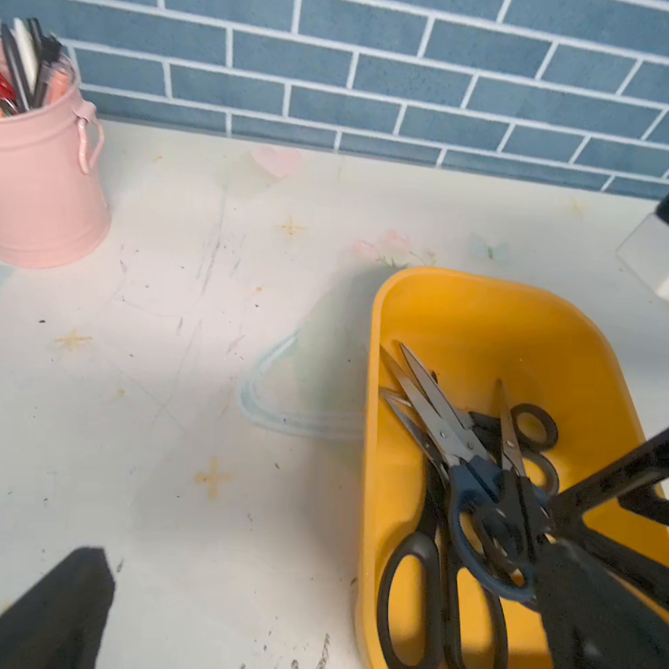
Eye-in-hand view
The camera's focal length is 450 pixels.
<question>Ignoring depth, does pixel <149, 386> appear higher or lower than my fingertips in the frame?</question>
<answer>higher</answer>
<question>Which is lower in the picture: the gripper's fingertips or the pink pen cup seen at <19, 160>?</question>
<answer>the gripper's fingertips</answer>
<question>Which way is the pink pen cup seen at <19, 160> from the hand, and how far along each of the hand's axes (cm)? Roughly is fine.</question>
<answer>left 19 centimeters, up 3 centimeters, forward 23 centimeters</answer>
